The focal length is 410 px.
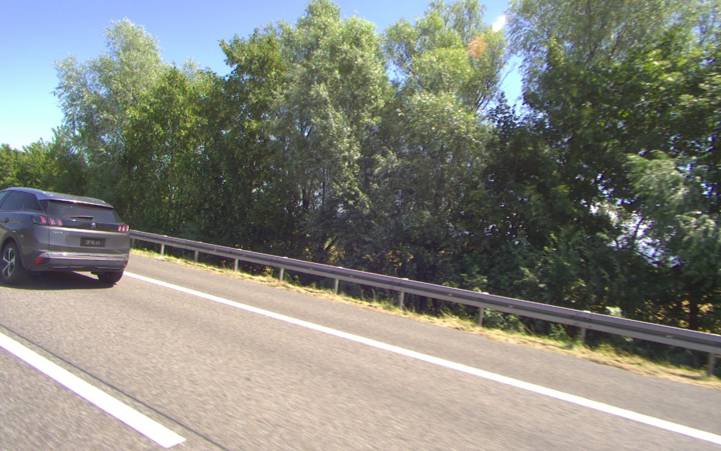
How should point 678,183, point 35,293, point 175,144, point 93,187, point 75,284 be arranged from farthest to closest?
point 93,187
point 175,144
point 678,183
point 75,284
point 35,293

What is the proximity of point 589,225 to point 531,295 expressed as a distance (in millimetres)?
3942

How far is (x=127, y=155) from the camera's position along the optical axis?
20.7 meters

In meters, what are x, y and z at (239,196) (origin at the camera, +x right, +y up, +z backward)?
(-4.98, 1.13, -16.75)

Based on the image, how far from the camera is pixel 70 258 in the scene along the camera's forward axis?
240 inches

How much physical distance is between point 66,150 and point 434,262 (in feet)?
82.9

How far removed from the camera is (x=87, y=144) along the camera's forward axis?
24569 mm

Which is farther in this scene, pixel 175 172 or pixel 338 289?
pixel 175 172

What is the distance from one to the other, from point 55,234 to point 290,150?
1080cm

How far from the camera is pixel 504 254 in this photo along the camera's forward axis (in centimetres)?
1255

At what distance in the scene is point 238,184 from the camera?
57.6 ft

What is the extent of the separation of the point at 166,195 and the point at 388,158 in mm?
12282

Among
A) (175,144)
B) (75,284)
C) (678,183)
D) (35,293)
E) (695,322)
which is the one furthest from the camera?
(175,144)

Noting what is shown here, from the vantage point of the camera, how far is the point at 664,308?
11979 mm

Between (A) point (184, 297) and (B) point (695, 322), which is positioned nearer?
(A) point (184, 297)

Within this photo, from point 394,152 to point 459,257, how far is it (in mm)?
4348

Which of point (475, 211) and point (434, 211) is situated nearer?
point (475, 211)

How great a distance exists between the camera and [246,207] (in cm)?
1733

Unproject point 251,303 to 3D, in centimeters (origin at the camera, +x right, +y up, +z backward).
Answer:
(-224, -153, -825)

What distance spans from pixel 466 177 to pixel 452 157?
3.16ft

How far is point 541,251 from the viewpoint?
1272cm

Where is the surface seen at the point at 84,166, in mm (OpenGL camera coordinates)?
(-16588, 3388, -24313)

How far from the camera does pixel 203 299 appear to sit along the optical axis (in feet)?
25.9
